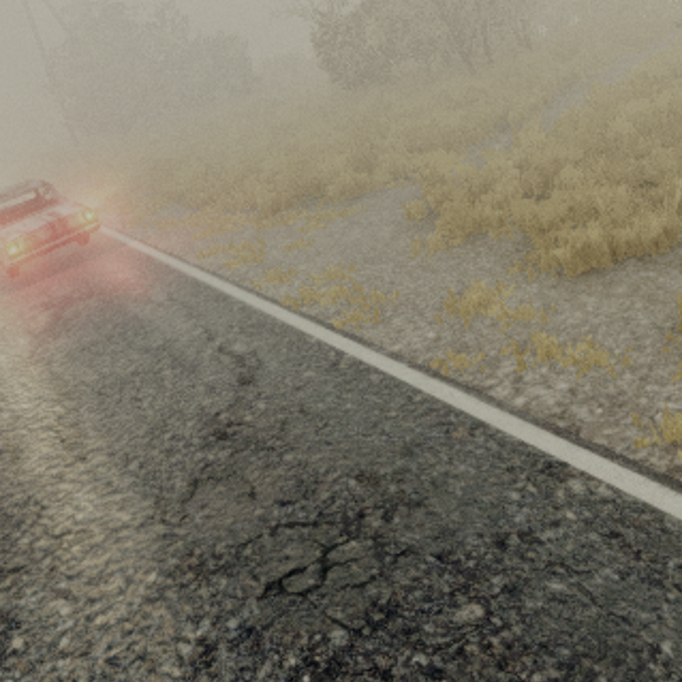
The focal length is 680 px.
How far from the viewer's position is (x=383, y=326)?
675 cm

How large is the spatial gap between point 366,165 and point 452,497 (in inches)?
371

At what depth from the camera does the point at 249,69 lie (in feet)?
101

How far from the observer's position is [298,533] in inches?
166

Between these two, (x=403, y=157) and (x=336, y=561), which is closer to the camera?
(x=336, y=561)

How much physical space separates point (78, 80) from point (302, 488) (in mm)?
33394

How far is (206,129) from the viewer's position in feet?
79.0

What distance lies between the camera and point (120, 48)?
30.3 meters

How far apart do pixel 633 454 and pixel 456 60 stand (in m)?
17.5

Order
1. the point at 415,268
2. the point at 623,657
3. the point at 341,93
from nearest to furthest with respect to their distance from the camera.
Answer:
the point at 623,657 → the point at 415,268 → the point at 341,93

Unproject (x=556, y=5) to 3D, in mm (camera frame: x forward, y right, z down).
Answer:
(21555, 7094, -11092)

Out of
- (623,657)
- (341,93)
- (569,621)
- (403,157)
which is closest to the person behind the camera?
(623,657)

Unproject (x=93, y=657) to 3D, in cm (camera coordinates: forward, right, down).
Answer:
(381, -132, 164)

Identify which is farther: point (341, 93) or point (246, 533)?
point (341, 93)

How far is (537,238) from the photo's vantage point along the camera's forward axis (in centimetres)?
691

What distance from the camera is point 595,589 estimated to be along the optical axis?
11.1 feet

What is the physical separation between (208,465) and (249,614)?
153cm

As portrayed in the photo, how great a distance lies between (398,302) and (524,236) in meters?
1.76

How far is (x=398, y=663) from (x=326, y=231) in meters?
7.40

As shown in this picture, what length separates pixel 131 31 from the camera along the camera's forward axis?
32.0m

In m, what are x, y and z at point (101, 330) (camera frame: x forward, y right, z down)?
(8.39, -2.97, -0.17)

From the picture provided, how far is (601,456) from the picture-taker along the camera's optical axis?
4.19 meters
